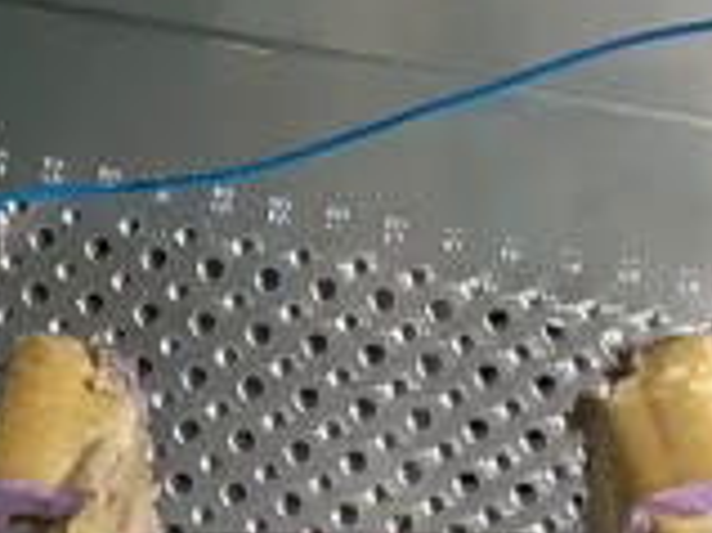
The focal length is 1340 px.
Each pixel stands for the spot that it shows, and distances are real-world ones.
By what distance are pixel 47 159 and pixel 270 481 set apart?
0.137 metres

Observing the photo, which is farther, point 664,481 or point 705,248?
point 705,248

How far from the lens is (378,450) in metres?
0.473

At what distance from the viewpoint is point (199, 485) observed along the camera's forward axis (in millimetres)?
482

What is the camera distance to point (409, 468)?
47.8 centimetres

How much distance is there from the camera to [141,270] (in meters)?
0.465

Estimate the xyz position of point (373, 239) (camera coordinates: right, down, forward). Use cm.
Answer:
(0.6, -0.9, 45.5)

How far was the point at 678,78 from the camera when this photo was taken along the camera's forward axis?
433 mm

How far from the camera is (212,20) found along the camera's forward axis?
0.443 meters

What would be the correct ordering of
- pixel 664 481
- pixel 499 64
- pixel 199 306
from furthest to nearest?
pixel 199 306 > pixel 499 64 > pixel 664 481

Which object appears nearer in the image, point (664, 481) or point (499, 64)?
point (664, 481)

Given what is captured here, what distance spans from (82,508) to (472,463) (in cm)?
35.8

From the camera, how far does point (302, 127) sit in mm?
448

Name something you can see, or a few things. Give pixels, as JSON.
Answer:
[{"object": "blue cable", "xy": [521, 82]}]

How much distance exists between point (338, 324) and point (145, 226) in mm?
74

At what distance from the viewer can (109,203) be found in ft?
1.512

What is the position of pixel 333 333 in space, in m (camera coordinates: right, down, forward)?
(-0.008, 0.023, 0.465)

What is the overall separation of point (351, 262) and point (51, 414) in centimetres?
33.4
